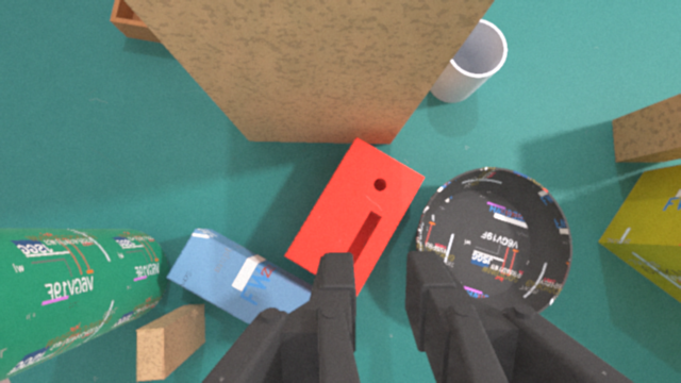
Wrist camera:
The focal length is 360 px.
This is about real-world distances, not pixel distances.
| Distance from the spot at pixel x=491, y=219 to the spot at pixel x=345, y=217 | 9.4 cm |
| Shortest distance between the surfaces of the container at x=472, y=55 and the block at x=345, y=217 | 5.8 cm |
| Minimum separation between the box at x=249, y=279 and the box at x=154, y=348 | 1.1 cm |
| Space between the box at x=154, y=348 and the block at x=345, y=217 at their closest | 5.9 cm |
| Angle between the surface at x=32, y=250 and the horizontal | 90° |
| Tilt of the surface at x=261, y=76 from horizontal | 90° |
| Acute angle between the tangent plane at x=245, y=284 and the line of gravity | 90° |
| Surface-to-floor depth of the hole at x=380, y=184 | 1.1 cm |
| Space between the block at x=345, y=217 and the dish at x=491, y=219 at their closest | 0.9 cm |
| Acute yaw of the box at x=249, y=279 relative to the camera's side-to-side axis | 29° |
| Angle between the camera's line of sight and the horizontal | 84° |
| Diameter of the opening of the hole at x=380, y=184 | 0.7 cm |
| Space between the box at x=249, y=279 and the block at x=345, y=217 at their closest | 1.0 cm |
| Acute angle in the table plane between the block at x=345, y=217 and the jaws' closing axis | 59° |
